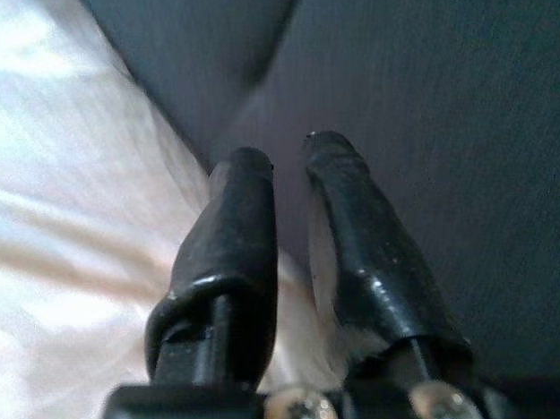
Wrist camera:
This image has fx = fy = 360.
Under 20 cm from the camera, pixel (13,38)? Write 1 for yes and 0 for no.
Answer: 0
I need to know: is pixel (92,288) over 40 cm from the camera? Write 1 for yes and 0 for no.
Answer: 0
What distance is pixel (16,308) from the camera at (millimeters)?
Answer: 150 mm, roughly.
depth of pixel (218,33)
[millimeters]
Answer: Estimated at 263 mm.
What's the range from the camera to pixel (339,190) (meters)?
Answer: About 0.069 m.
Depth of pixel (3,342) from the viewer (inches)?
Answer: I'd say 5.6 in.
